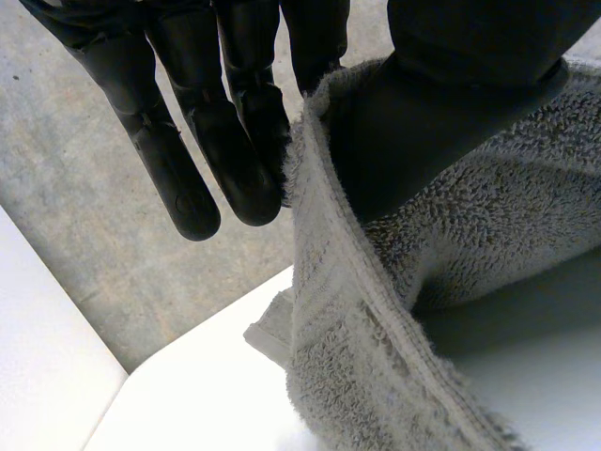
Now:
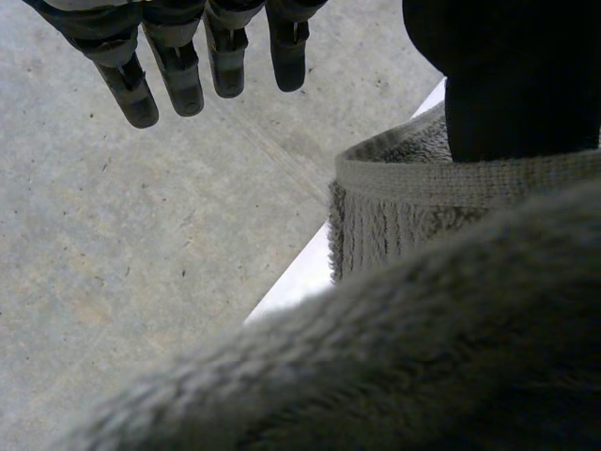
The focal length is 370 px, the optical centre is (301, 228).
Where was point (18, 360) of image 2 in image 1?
[160, 229]
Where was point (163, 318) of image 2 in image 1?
[256, 232]
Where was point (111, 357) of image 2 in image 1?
[215, 247]
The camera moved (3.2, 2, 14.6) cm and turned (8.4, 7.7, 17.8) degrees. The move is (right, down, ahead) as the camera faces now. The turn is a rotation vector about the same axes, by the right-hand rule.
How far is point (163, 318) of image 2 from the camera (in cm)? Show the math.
Match in image 1: (256, 232)
Lens distortion: small
Without the rotation = (256, 232) rotated by (-8.4, -7.7, -17.8) degrees = (216, 309)
Parallax in x = 216 - 163 = 53 px
Pixels from centre = 216 - 301 = -85 px
Depth = (focal length * move right - pixels from centre * move ahead) / parallax = (370 * 3.2 - (-85) * 14.6) / 53 = (1184 - (-1241)) / 53 = 2425 / 53 = 45.8 cm
